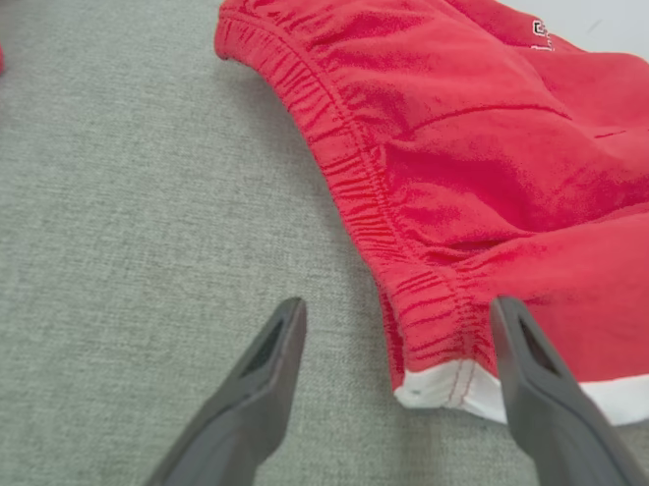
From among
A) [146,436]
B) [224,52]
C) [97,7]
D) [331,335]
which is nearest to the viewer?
[146,436]

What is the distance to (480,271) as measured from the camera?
120mm

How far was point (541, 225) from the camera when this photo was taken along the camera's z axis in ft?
0.498

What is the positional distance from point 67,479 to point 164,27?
0.213 metres

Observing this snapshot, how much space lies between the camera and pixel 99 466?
114mm

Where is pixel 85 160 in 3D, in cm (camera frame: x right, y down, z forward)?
(-8.0, -2.8, 17.3)

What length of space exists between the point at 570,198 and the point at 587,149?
18mm

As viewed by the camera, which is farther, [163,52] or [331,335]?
[163,52]

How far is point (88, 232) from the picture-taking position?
0.153m

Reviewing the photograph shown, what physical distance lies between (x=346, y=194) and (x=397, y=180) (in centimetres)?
1.7

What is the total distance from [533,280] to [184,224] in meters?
0.106

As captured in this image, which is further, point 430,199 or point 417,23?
point 417,23

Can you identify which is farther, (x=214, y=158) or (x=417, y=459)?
(x=214, y=158)

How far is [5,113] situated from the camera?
7.29 inches

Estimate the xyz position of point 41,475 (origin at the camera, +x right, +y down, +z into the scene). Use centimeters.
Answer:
(-6.3, 5.2, 11.2)

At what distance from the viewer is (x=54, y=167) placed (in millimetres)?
169

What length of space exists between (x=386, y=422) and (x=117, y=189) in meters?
0.112

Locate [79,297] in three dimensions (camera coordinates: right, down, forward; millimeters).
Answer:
(-66, 15, 139)

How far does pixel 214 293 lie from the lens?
14.4 cm

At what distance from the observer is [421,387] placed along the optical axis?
11.2 cm

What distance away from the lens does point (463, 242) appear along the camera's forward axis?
142 mm

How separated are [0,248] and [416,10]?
0.156 m

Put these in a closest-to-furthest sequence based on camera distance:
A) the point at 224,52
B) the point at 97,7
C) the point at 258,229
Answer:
the point at 258,229, the point at 224,52, the point at 97,7
